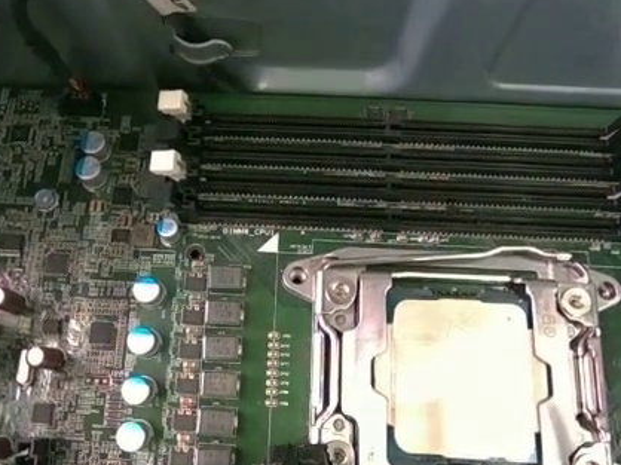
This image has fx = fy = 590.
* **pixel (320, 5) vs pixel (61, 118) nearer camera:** pixel (320, 5)
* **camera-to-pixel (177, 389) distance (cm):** 16.8
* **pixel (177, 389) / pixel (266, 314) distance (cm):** 3.4
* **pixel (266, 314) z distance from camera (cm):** 17.7
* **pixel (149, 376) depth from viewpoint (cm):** 16.9
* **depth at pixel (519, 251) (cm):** 18.4
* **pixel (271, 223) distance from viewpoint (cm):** 18.5
